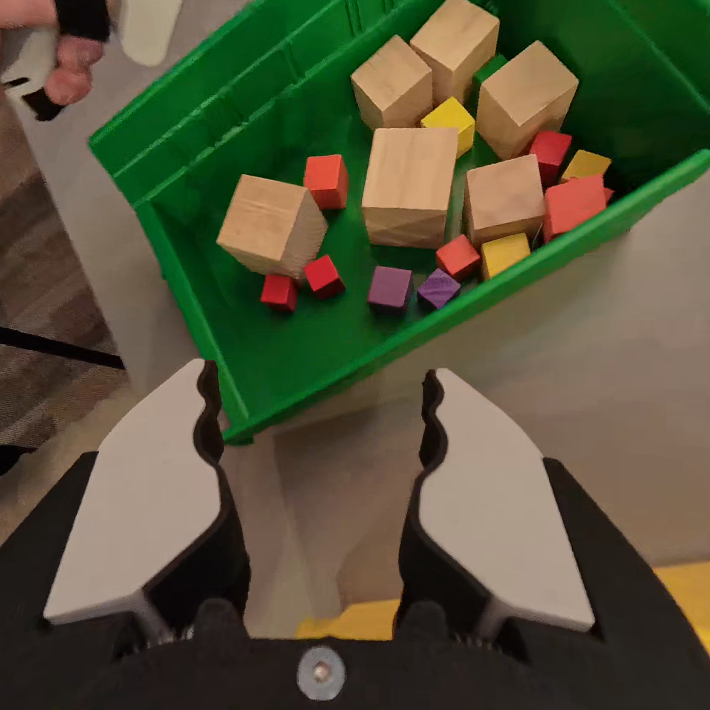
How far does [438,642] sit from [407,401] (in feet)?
0.77

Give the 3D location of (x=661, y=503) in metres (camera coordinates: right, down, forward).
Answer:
(0.177, 0.088, 0.245)

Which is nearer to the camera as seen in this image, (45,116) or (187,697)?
(187,697)

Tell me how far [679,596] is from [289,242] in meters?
0.28

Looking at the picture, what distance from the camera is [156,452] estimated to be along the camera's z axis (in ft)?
0.27

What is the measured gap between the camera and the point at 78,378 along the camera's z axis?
116.3 cm

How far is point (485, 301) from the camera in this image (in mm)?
225

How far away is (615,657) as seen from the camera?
54 millimetres

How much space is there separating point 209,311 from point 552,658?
0.28 m

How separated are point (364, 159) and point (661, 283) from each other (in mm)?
214

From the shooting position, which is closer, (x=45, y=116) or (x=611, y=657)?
(x=611, y=657)

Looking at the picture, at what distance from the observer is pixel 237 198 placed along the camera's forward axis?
280 millimetres

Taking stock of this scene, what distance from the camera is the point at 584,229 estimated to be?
187 millimetres

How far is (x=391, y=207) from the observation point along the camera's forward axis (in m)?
0.26

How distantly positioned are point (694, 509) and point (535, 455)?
8.87 inches

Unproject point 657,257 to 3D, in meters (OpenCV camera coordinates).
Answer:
(0.183, -0.058, 0.274)

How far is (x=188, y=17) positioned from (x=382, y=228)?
0.30 m

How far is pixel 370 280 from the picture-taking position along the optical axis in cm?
30.5

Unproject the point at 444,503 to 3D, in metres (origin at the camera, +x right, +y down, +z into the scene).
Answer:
(0.017, 0.029, 0.077)

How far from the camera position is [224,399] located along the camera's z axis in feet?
0.82
